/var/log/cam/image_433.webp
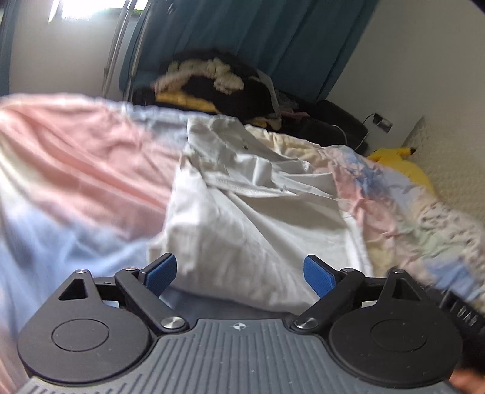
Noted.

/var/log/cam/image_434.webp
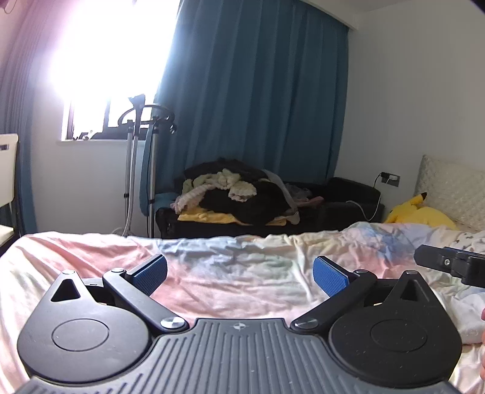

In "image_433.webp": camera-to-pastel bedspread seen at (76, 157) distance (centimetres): 26.6
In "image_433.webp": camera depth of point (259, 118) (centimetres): 124.7
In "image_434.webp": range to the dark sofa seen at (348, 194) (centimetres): 173.6
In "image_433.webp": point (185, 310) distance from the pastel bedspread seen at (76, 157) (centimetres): 26.2
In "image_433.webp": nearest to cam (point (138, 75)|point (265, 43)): point (138, 75)
